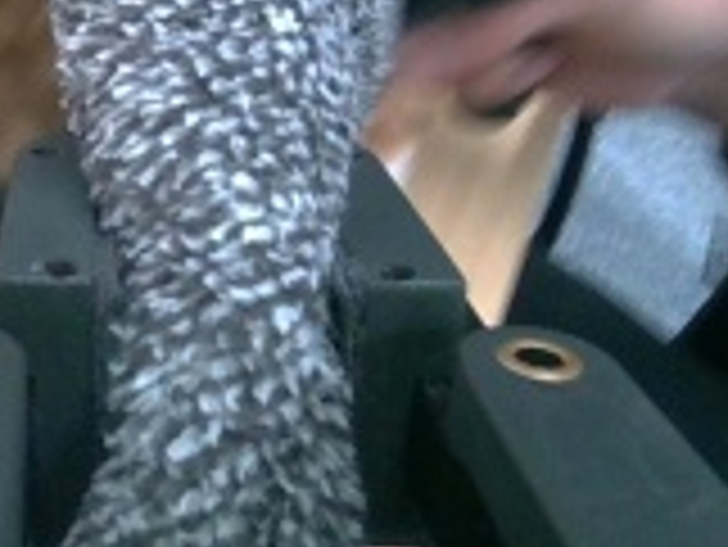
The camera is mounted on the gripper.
**Question:** From this vantage point, how far off is the surface at (671, 65)?
**Answer:** The surface at (671, 65) sits about 297 mm away.

**Question:** From the camera, how far is the surface at (703, 336)?
**Answer:** It's roughly 546 mm from the lens.

**Question:** Estimate the camera's range to the surface at (70, 454).
**Answer:** That's 80 mm.

**Question:** does the surface at (92, 381) exceed 39 mm in distance from the camera
(yes/no)
**Answer:** yes

